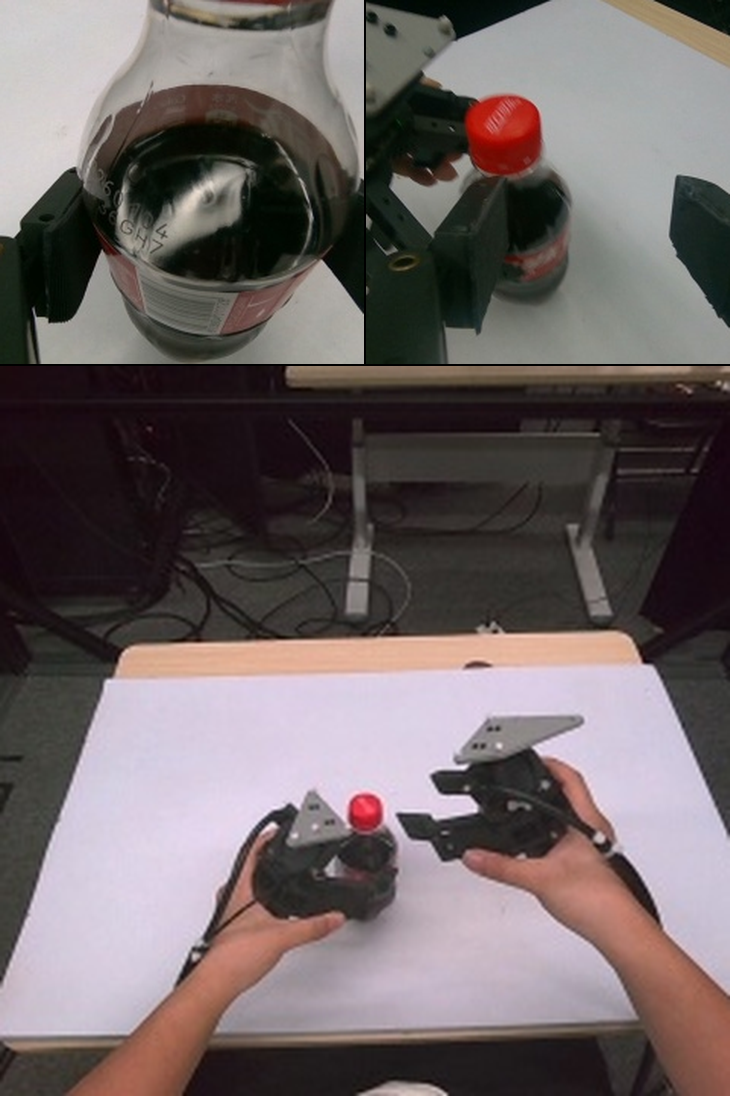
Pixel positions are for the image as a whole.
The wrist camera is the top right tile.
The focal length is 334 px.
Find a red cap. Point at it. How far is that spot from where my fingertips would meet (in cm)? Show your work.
Where the fingertips would meet: at (586, 199), depth ≈ 11.2 cm
Red cap: at (504, 135), depth ≈ 12.6 cm
Ahead = object depth − fingertip depth = 12.6 − 11.2 = 1.4 cm
Right of the fingertips ≈ -3.0 cm
Down from the fingertips ≈ -2.3 cm
Total distance = √(ahead² + right² + down²) = √(1.4² + (-3.0)² + (-2.3)²) = 4.0 cm
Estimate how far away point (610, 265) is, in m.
0.282
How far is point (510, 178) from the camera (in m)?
0.139
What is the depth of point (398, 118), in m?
0.167
